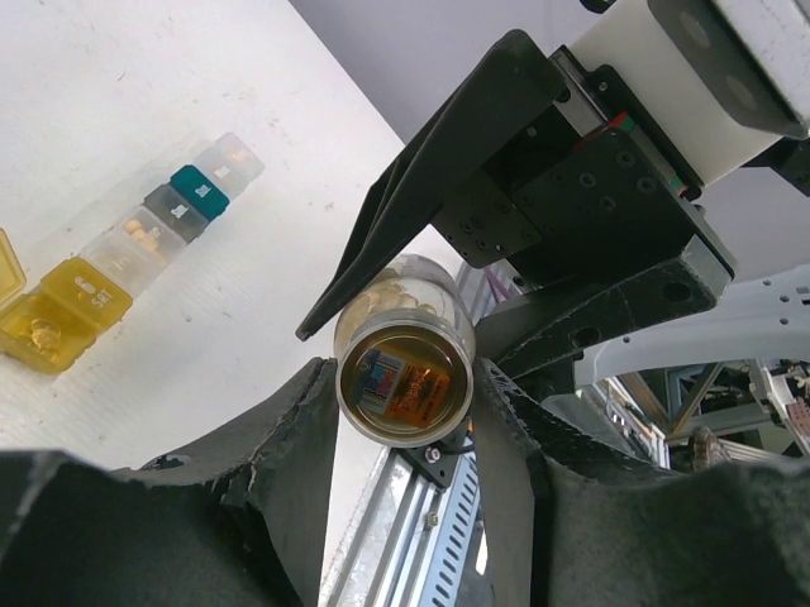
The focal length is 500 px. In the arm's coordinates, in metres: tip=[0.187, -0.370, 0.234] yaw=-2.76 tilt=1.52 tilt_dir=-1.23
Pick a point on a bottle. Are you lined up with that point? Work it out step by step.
Bottle: at (403, 334)
Where the gripper would land if it went straight down: (405, 368)
Gap right in the image ≈ -0.009 m
Gap up in the image ≈ 0.005 m
Image right, in the arm's axes = (cos(yaw), sin(yaw)) = (cos(-2.76), sin(-2.76)) = (-0.928, -0.372)
Image up, in the arm's axes = (-sin(yaw), cos(yaw)) = (0.372, -0.928)
Move = gap right * image right + gap up * image up = -0.009 * (-0.928, -0.372) + 0.005 * (0.372, -0.928) = (0.010, -0.001) m
Goal = tip + move = (0.187, -0.370) + (0.010, -0.001) = (0.197, -0.371) m
Length of the move = sqrt(0.010^2 + (-0.001)^2) = 0.010 m
Lined up (within 0.02 m)? 0.010 < 0.02, so yes
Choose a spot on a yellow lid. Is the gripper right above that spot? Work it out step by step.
Yellow lid: at (13, 277)
Where the gripper would land if it went straight down: (405, 368)
Gap right in the image ≈ -0.102 m
Gap up in the image ≈ 0.082 m
Image right, in the arm's axes = (cos(yaw), sin(yaw)) = (cos(-2.76), sin(-2.76)) = (-0.928, -0.372)
Image up, in the arm's axes = (-sin(yaw), cos(yaw)) = (0.372, -0.928)
Move = gap right * image right + gap up * image up = -0.102 * (-0.928, -0.372) + 0.082 * (0.372, -0.928) = (0.125, -0.038) m
Goal = tip + move = (0.187, -0.370) + (0.125, -0.038) = (0.312, -0.408) m
Length of the move = sqrt(0.125^2 + (-0.038)^2) = 0.131 m
Lined up (within 0.02 m)? 0.131 >= 0.02, so no
